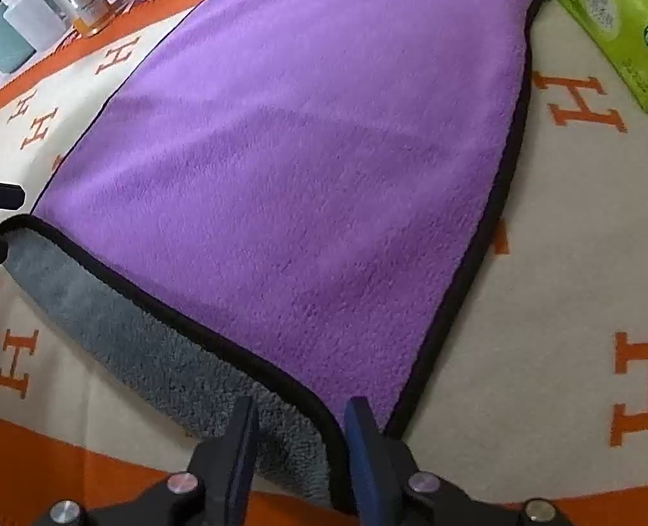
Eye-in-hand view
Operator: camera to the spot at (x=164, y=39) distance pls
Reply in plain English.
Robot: The depth is 28.6 cm.
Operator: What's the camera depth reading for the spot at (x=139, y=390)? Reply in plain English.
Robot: About 14.9 cm.
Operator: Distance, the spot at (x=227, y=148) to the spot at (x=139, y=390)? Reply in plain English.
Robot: Estimated: 13.0 cm.
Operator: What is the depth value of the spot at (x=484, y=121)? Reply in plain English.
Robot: I'd estimate 16.8 cm.
